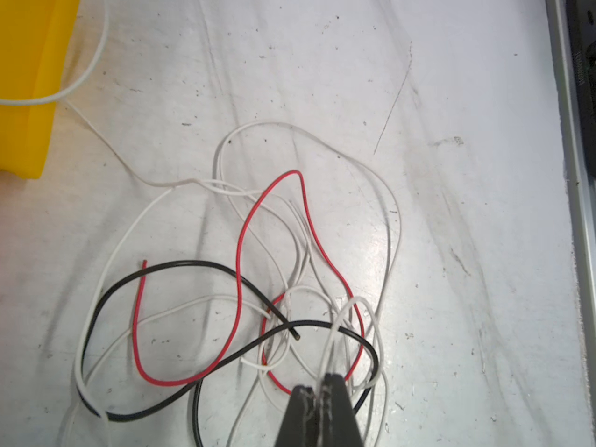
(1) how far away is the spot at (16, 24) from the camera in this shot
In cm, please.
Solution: Depth: 11.8 cm.
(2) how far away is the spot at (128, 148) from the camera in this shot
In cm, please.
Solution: Depth: 16.0 cm.
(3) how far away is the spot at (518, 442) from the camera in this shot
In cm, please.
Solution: Depth: 18.9 cm.
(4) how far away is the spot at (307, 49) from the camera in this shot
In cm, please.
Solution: Depth: 20.2 cm.
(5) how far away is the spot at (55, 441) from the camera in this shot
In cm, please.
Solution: Depth: 13.1 cm.
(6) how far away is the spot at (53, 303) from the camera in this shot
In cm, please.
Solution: Depth: 13.9 cm.
